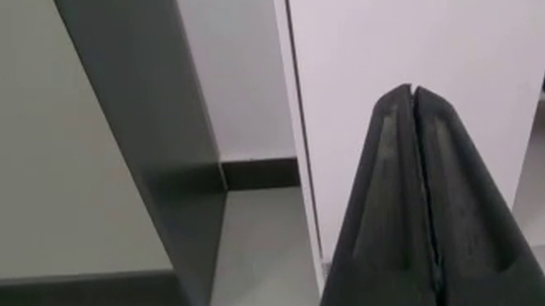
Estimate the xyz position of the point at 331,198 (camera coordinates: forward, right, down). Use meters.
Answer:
(0.682, 0.074, 0.057)

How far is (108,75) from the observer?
593 millimetres

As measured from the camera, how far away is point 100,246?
0.759 metres

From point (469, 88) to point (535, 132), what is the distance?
39.2 cm

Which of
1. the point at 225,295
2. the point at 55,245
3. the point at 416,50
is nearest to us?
the point at 416,50

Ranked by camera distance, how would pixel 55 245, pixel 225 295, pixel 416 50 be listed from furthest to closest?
pixel 225 295 → pixel 55 245 → pixel 416 50

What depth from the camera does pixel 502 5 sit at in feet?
1.564

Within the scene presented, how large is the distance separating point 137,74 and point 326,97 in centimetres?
23.7

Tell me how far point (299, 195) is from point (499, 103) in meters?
0.533

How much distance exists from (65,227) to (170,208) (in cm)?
12.4

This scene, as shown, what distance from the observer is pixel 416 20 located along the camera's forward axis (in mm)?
495

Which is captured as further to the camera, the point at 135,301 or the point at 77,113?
the point at 135,301

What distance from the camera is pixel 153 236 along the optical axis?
0.744 m

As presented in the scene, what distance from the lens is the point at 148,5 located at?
2.356 ft

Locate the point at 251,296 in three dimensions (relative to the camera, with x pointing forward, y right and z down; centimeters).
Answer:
(90.6, -3.0, 22.9)

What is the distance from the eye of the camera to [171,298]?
0.877 metres

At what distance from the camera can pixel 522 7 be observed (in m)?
0.476

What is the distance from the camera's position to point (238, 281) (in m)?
0.928

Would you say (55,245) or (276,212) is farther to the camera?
(276,212)

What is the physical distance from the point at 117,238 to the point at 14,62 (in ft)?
0.903

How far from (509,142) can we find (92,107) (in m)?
0.452

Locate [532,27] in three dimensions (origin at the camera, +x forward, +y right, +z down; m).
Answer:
(0.489, 0.249, -0.121)

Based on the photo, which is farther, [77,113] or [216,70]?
[216,70]
